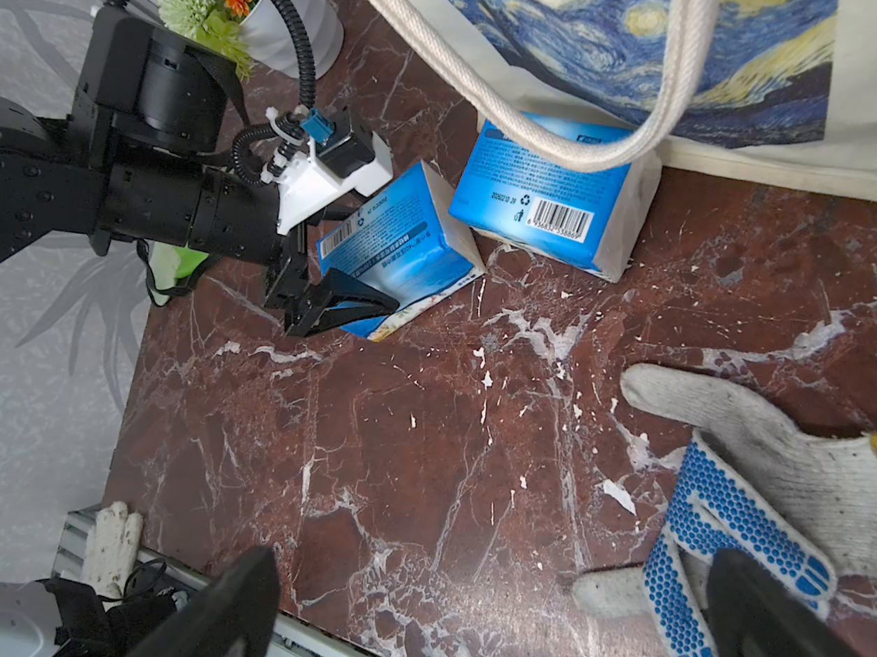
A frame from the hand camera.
For the barcoded tissue pack @ (567, 214) to get to the canvas bag @ (852, 22), it must be dragged across the image to the right.
the on-screen vertical direction for getting the canvas bag @ (852, 22) to the barcoded tissue pack @ (567, 214) is down
The depth of the canvas bag @ (852, 22) relative to the barcoded tissue pack @ (567, 214), from the camera's perspective: closer.
